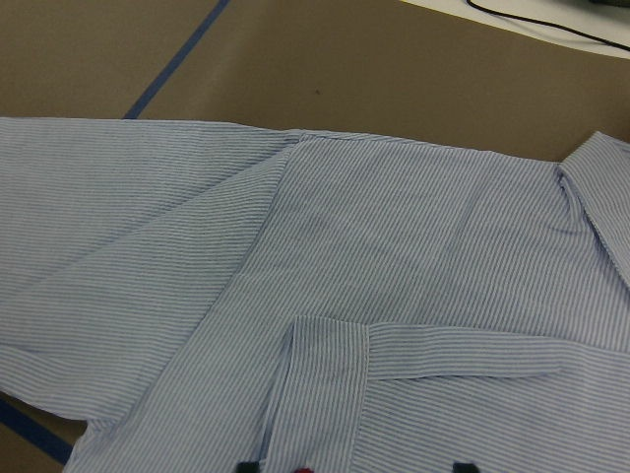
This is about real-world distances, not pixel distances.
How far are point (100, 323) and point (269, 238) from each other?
4.5 in.
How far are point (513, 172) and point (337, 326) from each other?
6.2 in.
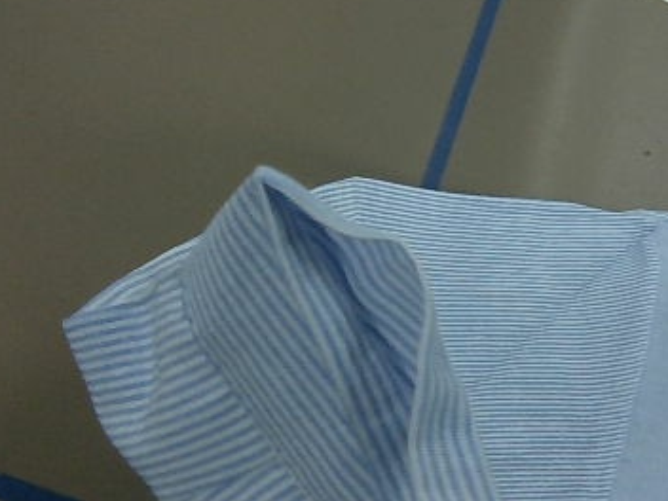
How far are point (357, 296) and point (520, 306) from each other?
10.6 in.
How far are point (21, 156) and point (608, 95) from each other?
13.0 in.
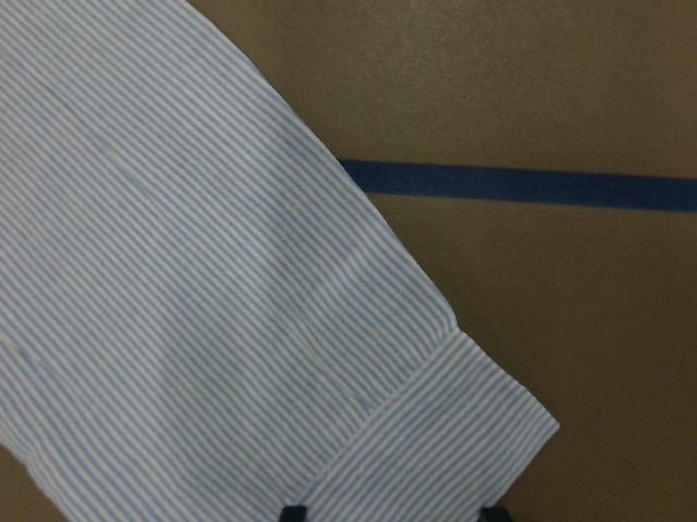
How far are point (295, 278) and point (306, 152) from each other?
1.5 in.
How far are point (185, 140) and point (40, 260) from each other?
2.4 in.
